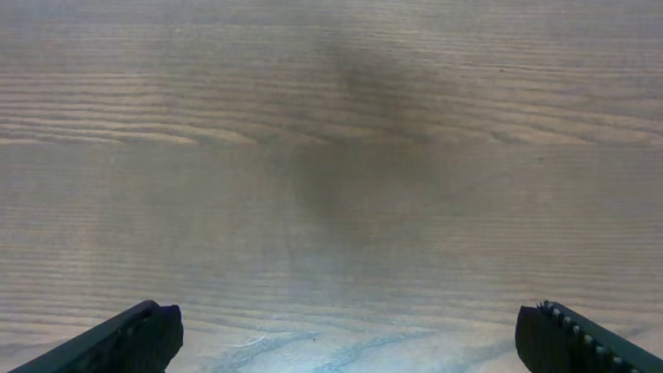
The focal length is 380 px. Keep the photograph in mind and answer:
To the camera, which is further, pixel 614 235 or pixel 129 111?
pixel 129 111

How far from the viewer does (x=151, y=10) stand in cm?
44.5

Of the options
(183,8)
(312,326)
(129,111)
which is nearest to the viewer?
(312,326)

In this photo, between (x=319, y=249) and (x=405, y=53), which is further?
(x=405, y=53)

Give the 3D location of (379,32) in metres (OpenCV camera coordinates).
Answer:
(0.054, -0.172, 0.426)

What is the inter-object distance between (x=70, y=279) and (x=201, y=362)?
14.7cm

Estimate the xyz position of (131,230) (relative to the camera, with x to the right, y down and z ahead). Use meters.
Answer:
(-0.190, 0.042, 0.375)

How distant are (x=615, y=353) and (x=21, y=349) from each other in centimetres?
44.6

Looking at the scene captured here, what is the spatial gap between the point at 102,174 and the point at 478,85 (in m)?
0.40

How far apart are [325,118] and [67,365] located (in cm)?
35.1

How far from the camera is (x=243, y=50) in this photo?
0.43m

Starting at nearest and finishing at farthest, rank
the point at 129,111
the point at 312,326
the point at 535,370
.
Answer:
the point at 535,370
the point at 312,326
the point at 129,111

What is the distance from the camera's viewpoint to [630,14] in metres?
0.42

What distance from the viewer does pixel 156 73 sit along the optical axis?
421mm

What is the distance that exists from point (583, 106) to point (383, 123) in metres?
0.21

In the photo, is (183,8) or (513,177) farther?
(183,8)

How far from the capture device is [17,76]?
42.7cm

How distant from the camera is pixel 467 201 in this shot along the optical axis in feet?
1.21

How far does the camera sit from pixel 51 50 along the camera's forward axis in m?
0.43

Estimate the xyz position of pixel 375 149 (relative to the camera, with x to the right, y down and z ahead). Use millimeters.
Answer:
(46, -38, 388)

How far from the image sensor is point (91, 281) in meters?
0.36

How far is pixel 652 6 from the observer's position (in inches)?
16.67

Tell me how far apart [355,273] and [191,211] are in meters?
0.17
